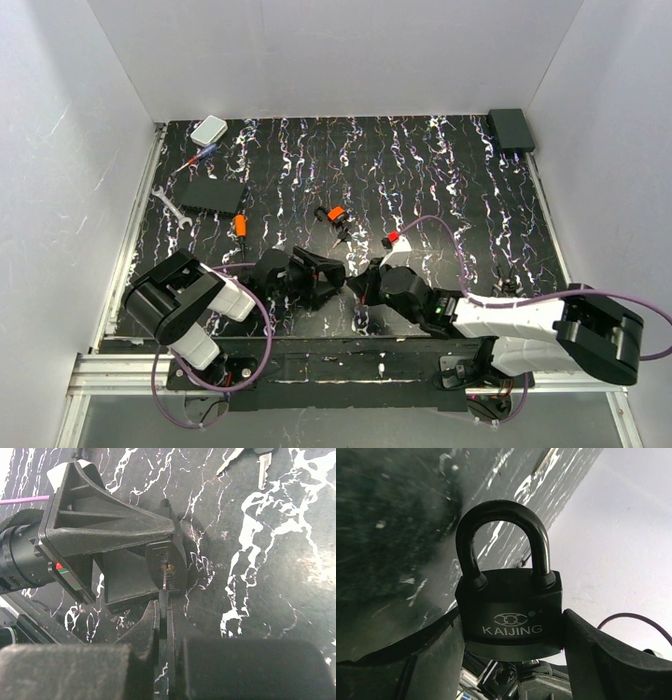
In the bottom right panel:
Q: open gripper how much for the dark padlock at 509,609?
A: About 0.050 meters across.
Q: How far back from the lens is the dark padlock at 509,609?
A: Somewhere near 0.114 meters.
